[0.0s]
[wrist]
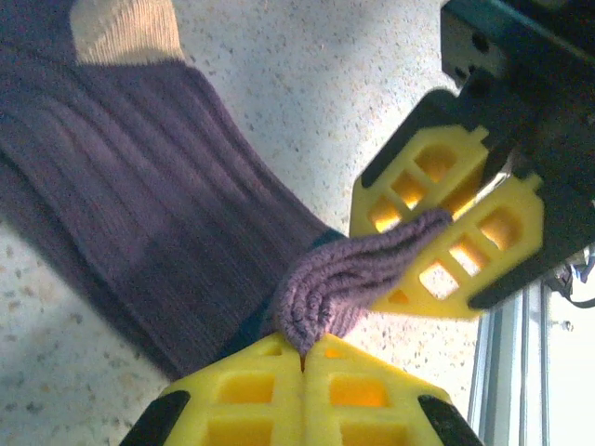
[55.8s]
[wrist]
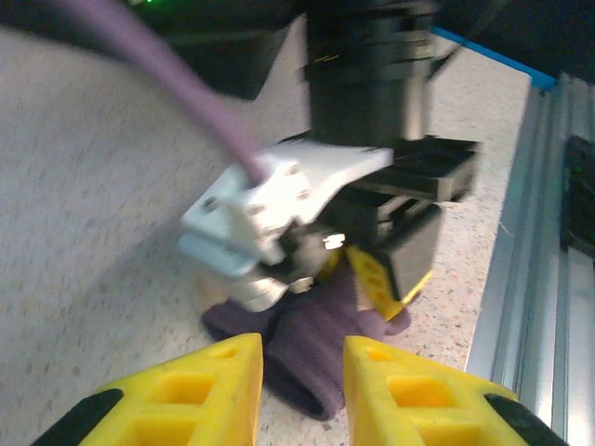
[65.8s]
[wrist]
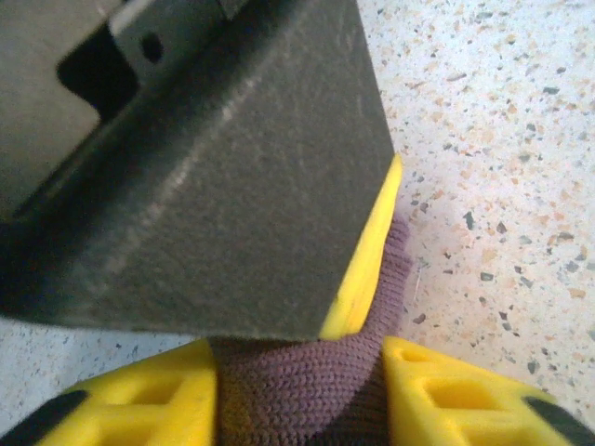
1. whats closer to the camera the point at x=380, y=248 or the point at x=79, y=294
Closer: the point at x=79, y=294
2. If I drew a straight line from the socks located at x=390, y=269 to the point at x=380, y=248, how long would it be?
Looks like 1.4 inches.
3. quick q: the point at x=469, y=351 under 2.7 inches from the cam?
No
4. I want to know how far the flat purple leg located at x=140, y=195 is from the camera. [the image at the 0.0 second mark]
Roughly 5.1 inches.
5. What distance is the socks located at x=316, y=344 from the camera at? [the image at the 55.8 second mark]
About 6.8 inches.
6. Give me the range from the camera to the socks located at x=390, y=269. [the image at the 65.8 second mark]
That's 4.1 inches.
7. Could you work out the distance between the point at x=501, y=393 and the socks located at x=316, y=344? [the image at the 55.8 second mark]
roughly 4.6 inches
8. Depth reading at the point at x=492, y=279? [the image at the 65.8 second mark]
The depth is 4.1 inches.
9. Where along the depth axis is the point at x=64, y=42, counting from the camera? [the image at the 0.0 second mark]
Depth: 5.1 inches.
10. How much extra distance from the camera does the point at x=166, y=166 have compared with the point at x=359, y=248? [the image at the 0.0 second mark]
1.6 inches.
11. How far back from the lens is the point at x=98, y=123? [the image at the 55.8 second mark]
Roughly 11.7 inches.
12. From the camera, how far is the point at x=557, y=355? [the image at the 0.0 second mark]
Somewhere near 11.6 inches.
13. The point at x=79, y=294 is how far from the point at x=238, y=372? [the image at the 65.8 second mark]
Approximately 1.8 inches.
